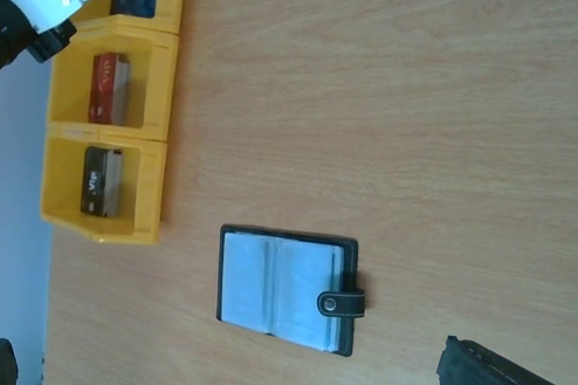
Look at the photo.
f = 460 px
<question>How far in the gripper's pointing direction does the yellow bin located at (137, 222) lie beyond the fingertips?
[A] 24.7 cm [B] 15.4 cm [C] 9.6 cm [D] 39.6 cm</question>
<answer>D</answer>
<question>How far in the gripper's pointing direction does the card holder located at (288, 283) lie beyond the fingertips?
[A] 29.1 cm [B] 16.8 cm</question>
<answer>A</answer>
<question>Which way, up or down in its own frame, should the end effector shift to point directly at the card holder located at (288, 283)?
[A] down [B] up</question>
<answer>A</answer>
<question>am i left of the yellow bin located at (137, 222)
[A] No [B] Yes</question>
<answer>A</answer>
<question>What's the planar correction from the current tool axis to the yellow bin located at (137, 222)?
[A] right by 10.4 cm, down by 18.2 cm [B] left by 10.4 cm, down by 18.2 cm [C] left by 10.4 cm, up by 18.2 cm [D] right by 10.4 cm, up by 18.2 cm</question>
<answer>B</answer>
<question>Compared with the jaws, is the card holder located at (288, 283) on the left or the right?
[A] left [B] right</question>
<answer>B</answer>
